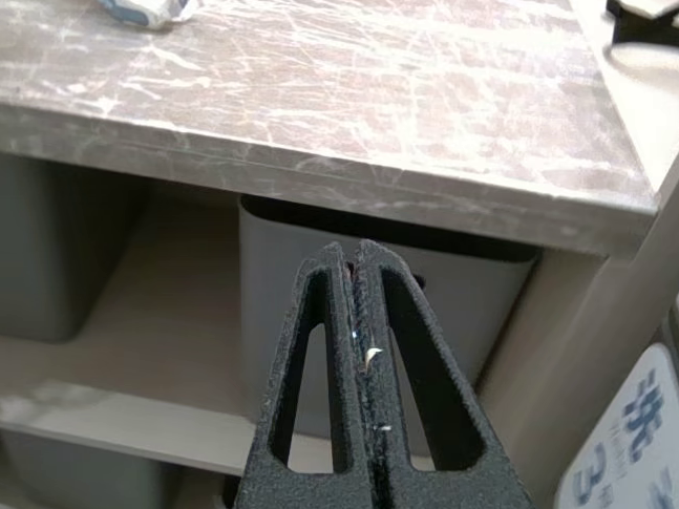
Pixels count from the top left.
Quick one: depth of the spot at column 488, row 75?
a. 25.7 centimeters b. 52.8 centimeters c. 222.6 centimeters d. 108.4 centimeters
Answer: b
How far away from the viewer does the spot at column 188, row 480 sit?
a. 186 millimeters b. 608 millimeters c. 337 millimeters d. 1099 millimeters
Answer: d
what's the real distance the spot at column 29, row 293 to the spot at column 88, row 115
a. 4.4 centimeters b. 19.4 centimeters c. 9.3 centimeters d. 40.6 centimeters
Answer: d
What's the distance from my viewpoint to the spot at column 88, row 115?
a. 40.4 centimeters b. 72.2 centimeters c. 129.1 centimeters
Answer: a
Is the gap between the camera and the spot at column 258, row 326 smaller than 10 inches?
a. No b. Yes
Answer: a
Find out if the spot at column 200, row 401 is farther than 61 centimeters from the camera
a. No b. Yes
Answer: b
